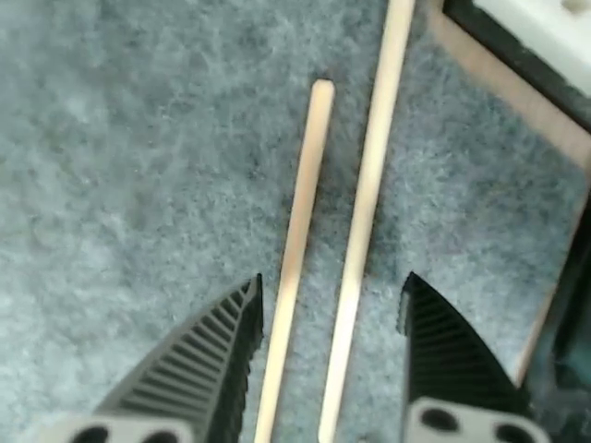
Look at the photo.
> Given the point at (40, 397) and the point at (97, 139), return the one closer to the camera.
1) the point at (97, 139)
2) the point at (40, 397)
1)
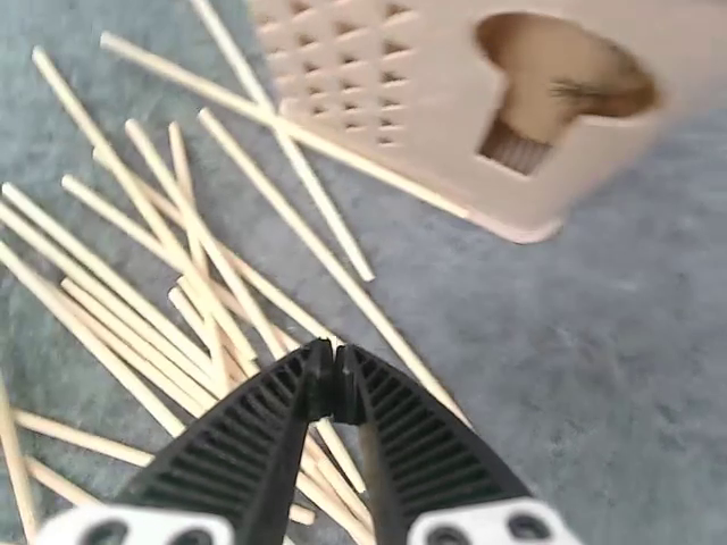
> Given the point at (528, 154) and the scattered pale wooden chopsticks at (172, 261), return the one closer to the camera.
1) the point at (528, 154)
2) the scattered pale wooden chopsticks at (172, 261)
1)
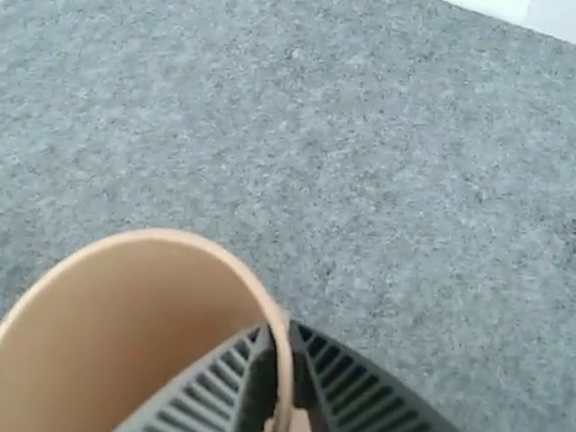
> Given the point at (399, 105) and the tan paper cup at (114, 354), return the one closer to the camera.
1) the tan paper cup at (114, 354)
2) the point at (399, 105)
1)
